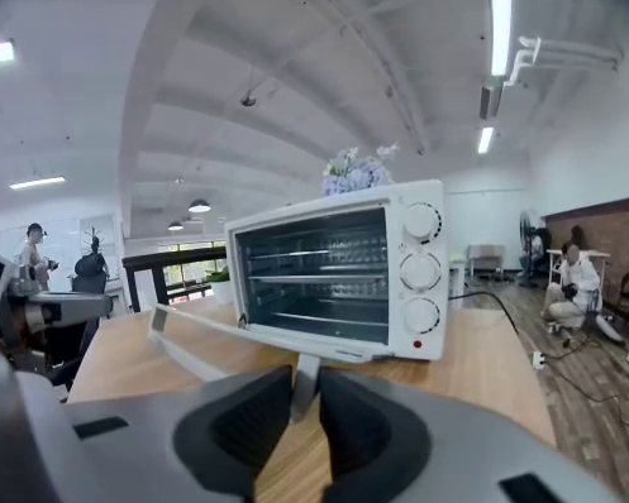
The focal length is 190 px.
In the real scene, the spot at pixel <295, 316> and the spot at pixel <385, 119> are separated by 479.6 cm, point to point.
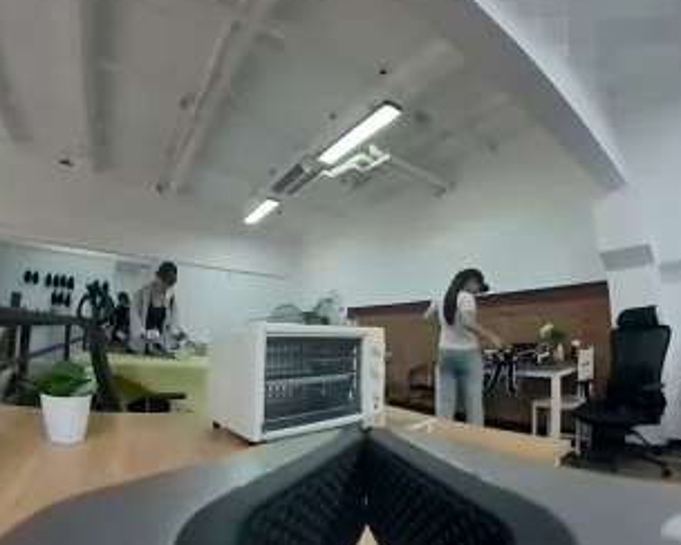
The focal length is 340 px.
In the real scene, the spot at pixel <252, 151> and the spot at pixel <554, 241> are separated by 404.5 cm, point to point.
